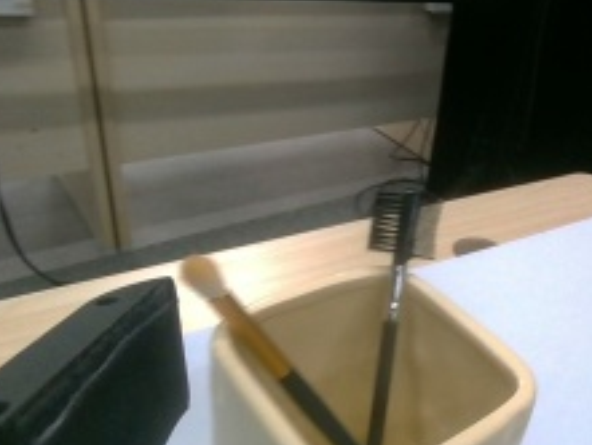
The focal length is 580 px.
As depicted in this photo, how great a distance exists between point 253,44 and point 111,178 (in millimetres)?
462

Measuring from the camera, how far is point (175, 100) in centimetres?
144.7

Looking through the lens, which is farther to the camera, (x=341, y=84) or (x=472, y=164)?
(x=341, y=84)

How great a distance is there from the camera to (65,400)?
2.64 inches

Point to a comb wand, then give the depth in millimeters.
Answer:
(392, 288), 214 millimeters

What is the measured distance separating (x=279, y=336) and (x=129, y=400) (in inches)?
5.03

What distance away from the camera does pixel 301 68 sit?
1569 millimetres

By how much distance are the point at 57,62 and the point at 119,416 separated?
1326 mm

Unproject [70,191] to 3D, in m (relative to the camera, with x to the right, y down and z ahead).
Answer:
(-0.585, -0.078, 1.681)

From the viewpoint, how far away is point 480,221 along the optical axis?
518 millimetres

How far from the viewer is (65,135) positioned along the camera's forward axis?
4.440 feet

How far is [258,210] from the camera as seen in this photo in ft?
5.817

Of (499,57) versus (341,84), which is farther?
(341,84)

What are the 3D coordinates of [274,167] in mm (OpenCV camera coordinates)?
(-61, -177, 1960)

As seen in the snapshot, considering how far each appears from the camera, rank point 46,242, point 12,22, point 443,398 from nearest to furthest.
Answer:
point 443,398 → point 12,22 → point 46,242

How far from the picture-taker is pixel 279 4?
1.454 m

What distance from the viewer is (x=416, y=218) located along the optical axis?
213mm

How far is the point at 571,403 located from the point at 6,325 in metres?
0.335

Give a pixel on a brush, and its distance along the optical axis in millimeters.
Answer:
[269, 352], 183 millimeters
